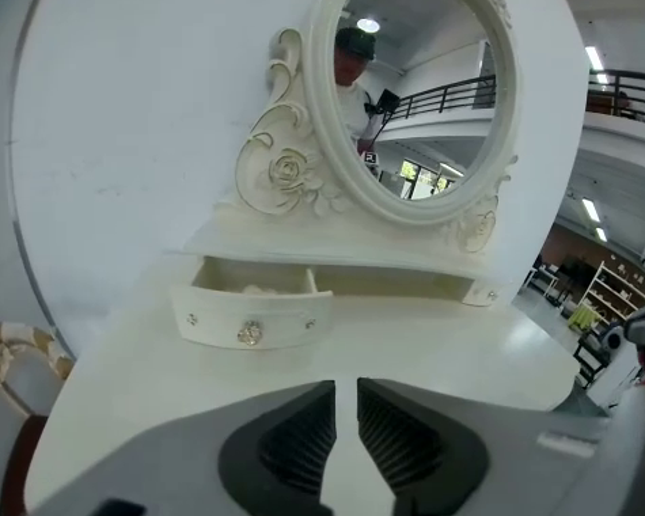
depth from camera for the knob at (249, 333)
22.2 centimeters.
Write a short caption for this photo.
Gripper facing a white vanity table
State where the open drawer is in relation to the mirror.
The open drawer is below the mirror.
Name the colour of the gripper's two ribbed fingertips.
Black
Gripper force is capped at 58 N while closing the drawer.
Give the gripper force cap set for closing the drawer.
58 N
